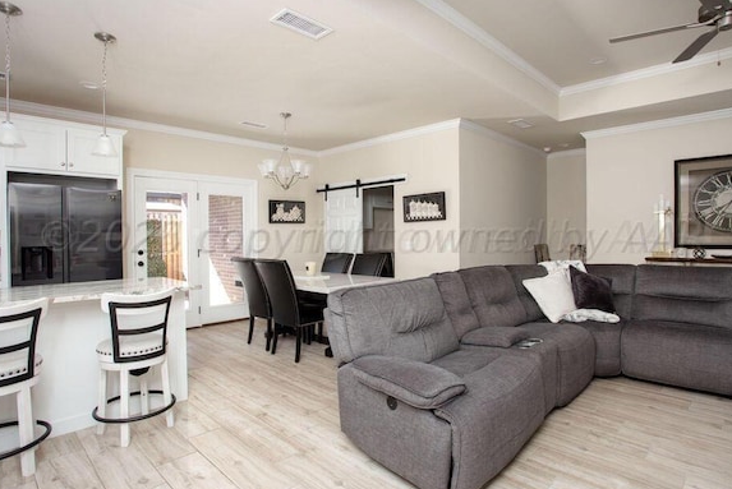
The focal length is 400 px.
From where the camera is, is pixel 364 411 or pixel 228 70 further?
pixel 228 70

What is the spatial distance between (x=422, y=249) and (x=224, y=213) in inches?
115

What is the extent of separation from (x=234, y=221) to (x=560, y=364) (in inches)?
188

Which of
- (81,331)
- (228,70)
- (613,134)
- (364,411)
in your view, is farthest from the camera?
(613,134)

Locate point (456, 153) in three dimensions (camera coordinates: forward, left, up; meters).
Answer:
(4.93, -1.12, 1.12)

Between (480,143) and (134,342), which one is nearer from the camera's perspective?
(134,342)

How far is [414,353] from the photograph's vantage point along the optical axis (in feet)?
7.97

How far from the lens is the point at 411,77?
358 centimetres

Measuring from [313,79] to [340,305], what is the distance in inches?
92.3

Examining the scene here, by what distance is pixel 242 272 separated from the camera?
454 cm

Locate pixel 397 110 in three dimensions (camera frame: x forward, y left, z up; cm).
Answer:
(456, -37, 153)

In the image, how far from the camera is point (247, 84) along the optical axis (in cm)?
383

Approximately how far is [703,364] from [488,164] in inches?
130

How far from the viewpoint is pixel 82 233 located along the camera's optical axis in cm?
407

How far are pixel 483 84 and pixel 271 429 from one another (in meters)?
3.37

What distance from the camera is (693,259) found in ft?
14.1

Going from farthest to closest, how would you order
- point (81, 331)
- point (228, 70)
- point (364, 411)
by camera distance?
point (228, 70) → point (81, 331) → point (364, 411)

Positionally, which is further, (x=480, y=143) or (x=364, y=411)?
(x=480, y=143)

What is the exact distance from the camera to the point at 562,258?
6.78 m

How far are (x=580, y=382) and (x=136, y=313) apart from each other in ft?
10.0

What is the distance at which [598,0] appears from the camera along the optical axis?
3.01m

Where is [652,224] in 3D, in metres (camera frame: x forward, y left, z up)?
(4.91, -3.53, 0.25)

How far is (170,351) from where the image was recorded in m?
2.98
